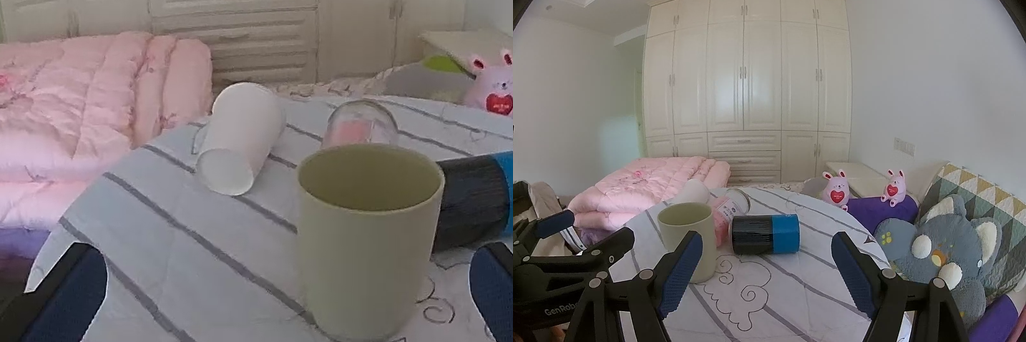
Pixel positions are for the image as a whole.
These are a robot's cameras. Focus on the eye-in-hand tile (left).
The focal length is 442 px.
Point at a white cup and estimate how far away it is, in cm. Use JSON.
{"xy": [242, 149], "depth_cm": 36.3}
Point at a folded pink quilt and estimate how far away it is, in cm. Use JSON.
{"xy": [23, 128], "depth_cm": 83.3}
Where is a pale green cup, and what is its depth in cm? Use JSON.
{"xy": [367, 242], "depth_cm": 19.8}
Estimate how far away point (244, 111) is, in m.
0.398
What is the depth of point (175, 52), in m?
1.509
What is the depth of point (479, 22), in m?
2.012
